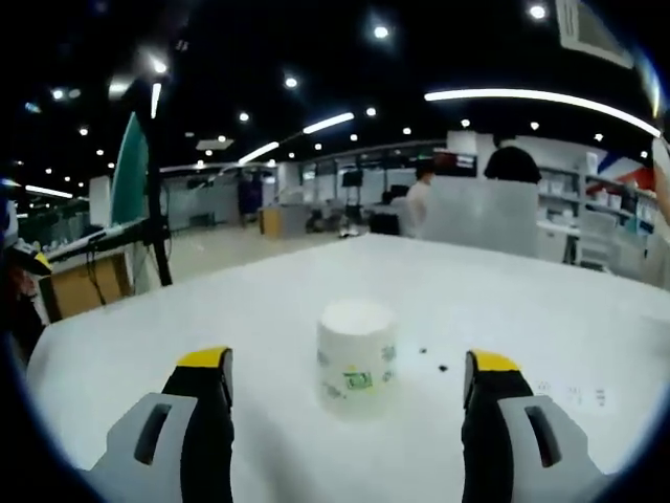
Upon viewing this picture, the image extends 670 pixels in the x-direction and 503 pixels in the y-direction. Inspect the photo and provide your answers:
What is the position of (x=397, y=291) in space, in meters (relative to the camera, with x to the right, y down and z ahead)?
(0.088, 0.063, 0.373)

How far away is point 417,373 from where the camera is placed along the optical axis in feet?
0.602

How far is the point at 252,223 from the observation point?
555.1 cm

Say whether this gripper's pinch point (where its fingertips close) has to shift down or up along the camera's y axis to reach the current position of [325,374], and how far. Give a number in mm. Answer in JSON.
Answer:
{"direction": "down", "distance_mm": 28}

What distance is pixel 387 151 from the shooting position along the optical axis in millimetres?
5086

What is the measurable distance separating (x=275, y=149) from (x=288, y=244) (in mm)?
2795

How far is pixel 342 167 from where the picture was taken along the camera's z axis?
539.5 cm

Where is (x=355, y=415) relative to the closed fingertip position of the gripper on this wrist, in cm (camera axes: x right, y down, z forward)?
(-0.4, 6.9, 1.3)

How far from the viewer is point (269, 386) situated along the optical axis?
16.9 cm

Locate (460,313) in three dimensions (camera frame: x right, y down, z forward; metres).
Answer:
(0.165, 0.085, 0.285)

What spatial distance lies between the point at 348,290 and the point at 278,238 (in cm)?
494.6

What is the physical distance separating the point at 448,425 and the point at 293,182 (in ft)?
19.362

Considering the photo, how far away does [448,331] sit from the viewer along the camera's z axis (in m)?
0.246

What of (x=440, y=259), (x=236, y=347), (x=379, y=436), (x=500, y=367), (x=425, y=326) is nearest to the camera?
(x=500, y=367)

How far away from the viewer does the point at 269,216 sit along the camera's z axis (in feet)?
16.881

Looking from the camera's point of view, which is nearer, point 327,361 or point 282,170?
point 327,361

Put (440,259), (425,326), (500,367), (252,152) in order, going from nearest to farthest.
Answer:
(500,367)
(425,326)
(440,259)
(252,152)

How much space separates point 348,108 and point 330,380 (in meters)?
4.606

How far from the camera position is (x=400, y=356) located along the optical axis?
0.690 feet

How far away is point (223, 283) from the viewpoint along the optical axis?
41.1 centimetres

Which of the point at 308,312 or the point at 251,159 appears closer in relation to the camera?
the point at 308,312

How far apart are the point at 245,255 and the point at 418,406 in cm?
418.3

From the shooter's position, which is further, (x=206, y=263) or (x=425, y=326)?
(x=206, y=263)

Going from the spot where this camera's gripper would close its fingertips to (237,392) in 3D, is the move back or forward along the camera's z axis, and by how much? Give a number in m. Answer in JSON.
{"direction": "forward", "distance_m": 0.027}

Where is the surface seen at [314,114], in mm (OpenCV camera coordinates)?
(-644, -2861, 3854)

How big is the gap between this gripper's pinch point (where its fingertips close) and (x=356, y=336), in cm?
0.8

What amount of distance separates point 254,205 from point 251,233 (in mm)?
731
